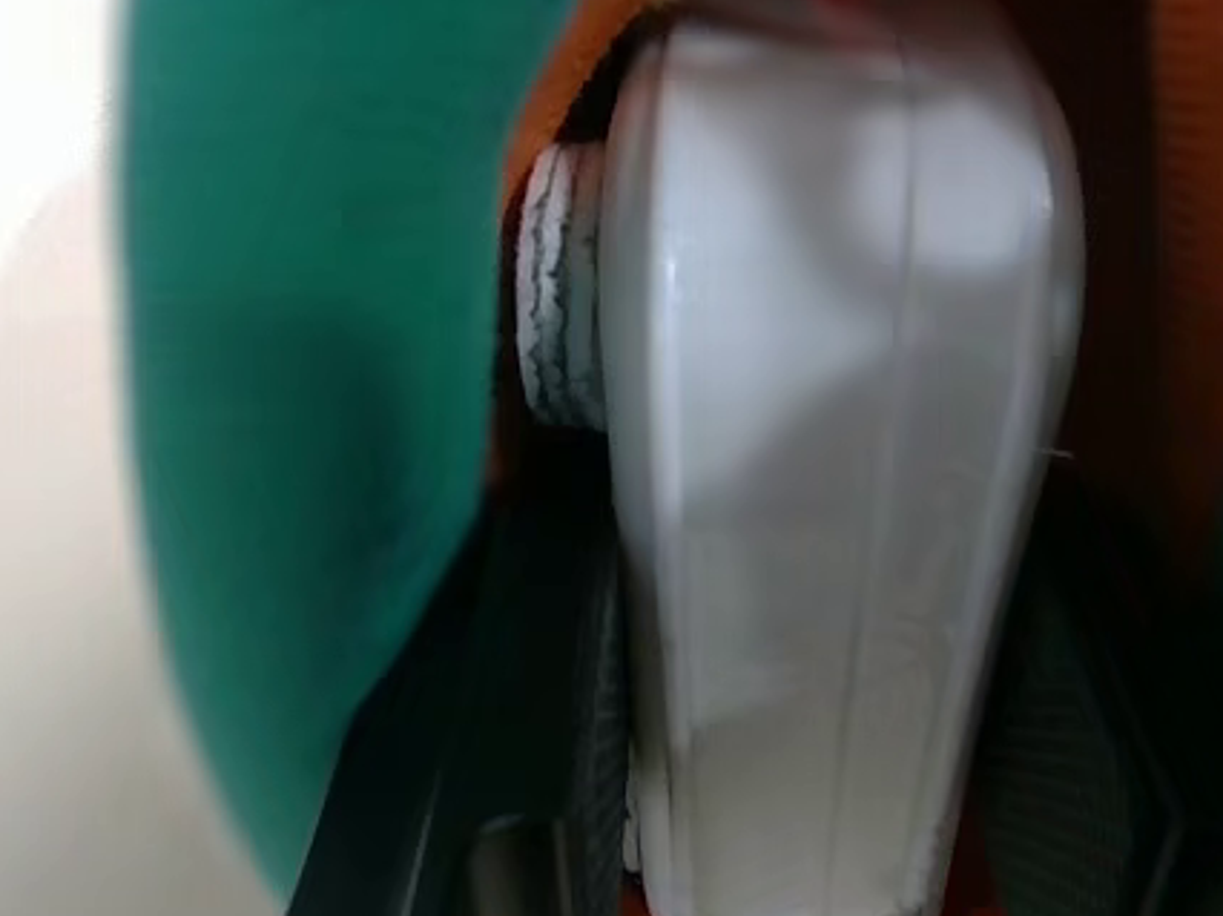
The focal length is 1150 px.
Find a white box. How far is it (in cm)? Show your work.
Location: (825, 492)
Edge pixels: (614, 465), (1030, 512)
Span in pixels = sqrt((1030 - 614)**2 + (512 - 465)**2) = 419 px
Physical span ~ 2.5 cm
Distance from the camera = focal length * physical span / span in pixels = 1150 * 2.5 / 419 = 6.9 cm
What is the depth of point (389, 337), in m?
0.06
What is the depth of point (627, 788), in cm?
8.2
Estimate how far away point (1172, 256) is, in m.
0.07
